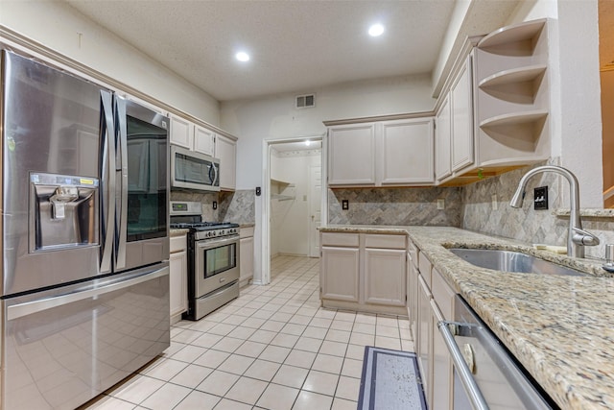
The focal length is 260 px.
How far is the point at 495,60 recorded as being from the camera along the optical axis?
1.63 meters

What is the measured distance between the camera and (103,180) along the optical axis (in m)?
1.47

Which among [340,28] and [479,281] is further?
[340,28]

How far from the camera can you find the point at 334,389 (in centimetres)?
159

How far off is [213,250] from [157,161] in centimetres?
121

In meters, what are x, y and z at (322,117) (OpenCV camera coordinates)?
(0.21, -1.18, 3.47)

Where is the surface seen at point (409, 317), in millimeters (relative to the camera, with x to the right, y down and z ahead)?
(936, 1029, 2361)

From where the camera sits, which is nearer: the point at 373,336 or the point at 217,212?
the point at 373,336

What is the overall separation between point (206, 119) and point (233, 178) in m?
0.89

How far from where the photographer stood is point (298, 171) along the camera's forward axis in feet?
19.3

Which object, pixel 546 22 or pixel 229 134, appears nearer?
pixel 546 22

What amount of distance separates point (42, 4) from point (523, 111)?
339cm

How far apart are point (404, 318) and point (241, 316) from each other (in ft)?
5.41

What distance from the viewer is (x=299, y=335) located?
225 centimetres

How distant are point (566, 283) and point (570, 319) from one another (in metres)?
0.34

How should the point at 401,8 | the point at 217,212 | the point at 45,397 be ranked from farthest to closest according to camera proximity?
the point at 217,212, the point at 401,8, the point at 45,397

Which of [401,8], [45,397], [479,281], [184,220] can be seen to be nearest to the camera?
[479,281]

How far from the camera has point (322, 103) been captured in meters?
3.48

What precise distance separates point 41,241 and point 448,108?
2.91 meters

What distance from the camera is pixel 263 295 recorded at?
10.7ft

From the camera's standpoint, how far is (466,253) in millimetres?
1562

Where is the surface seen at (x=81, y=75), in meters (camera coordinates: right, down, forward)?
(-1.72, -0.99, 1.97)

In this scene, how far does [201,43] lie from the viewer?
2.58 m
